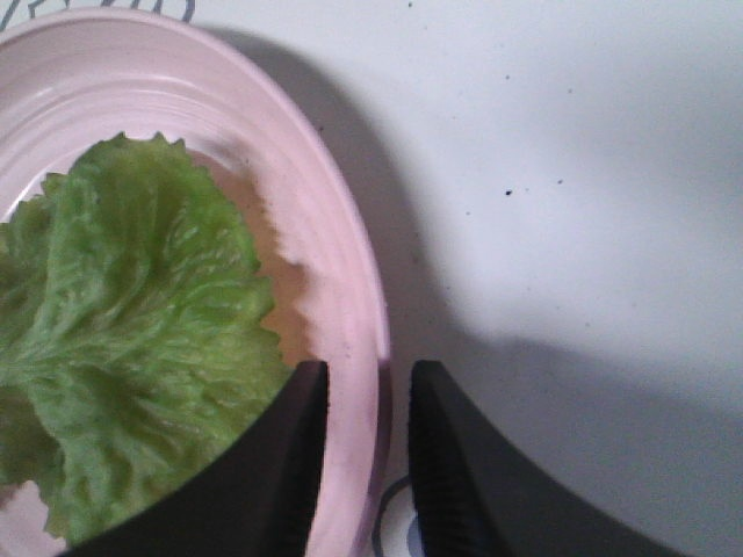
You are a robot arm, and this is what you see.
What lateral and vertical jog brings the TCP onto the line toward the plate?
A. right 8.5 centimeters and down 6.0 centimeters B. left 8.5 centimeters and down 6.0 centimeters C. left 8.5 centimeters and up 6.0 centimeters D. right 8.5 centimeters and up 6.0 centimeters
Answer: C. left 8.5 centimeters and up 6.0 centimeters
By how much, and which way, is the lettuce off to the side of the gripper?
A. left 5.9 centimeters B. right 5.9 centimeters
Answer: A. left 5.9 centimeters
depth from camera for the plate
A. 17.7 centimeters B. 31.0 centimeters
Answer: A. 17.7 centimeters
How much reach is still needed along the approach axis to get level with the lettuce?
A. 2.9 centimeters B. 4.5 centimeters
Answer: A. 2.9 centimeters
